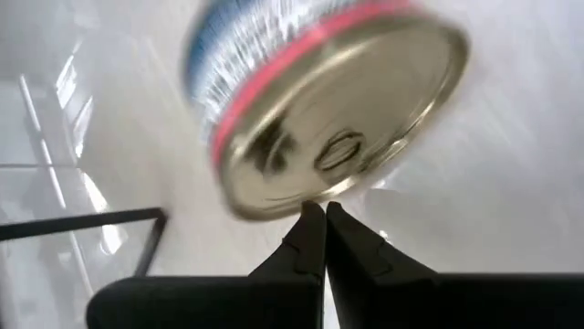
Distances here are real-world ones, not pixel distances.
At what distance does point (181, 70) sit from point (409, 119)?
0.523ft

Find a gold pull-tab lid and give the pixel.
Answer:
[338, 119]

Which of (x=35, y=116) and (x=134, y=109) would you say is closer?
(x=134, y=109)

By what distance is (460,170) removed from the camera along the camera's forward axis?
120 mm

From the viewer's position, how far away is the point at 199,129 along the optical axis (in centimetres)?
19.7

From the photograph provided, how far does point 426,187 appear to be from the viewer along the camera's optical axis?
127 millimetres

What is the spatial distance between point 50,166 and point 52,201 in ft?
0.121

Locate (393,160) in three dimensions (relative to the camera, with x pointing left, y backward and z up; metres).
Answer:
(-0.045, -0.134, 0.003)

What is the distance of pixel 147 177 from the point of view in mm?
224

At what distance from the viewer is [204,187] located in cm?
19.4

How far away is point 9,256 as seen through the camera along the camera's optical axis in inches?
14.18

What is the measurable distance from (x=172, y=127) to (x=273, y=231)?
0.110 meters

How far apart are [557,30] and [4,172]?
54.0 centimetres

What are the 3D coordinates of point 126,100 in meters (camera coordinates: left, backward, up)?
(0.139, -0.241, 0.055)

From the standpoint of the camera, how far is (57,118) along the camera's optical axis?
303mm

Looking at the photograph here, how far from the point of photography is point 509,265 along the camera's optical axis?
0.111m

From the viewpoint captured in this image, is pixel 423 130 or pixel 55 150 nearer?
pixel 423 130

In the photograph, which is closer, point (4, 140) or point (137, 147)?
point (137, 147)
